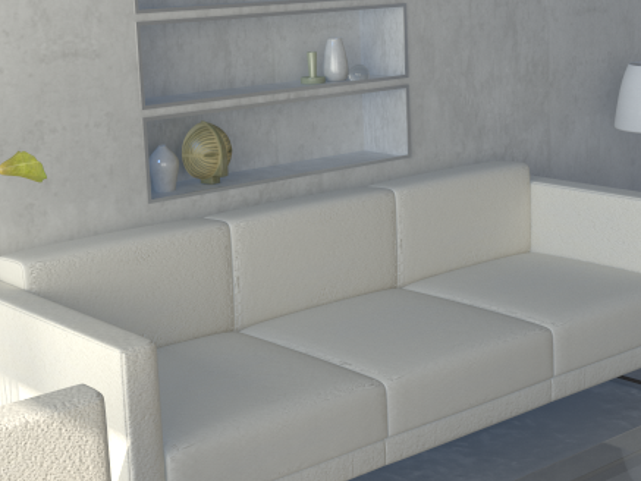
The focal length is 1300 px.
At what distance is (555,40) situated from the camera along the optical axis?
440 centimetres

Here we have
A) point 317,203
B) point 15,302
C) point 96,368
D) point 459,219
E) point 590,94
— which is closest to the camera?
point 96,368

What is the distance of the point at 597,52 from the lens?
4549 millimetres

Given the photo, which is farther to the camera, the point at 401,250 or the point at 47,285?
the point at 401,250

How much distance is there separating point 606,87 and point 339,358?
1933 millimetres

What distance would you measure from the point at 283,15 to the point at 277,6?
0.92ft

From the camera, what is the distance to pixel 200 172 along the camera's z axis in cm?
371

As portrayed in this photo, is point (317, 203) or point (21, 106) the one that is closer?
point (21, 106)

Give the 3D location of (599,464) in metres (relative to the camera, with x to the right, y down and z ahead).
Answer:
(0.62, 0.50, 2.90)

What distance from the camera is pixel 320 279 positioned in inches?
142

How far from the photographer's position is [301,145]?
4.07 m

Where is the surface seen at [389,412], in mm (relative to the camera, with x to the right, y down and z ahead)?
(161, 396, 3027)

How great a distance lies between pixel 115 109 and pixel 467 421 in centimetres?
121

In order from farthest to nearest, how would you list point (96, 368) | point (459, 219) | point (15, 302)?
point (459, 219), point (15, 302), point (96, 368)

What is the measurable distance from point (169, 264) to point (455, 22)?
136 centimetres

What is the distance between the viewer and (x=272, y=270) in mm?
3509

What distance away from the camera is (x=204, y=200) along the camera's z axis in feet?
11.9

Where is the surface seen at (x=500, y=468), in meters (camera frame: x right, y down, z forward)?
(0.47, 0.59, 3.39)

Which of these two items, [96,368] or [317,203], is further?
[317,203]

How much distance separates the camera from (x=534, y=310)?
3456 mm

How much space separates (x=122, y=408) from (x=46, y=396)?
0.29 meters

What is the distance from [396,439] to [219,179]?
105 cm

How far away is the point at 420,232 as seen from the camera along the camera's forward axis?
3.82m
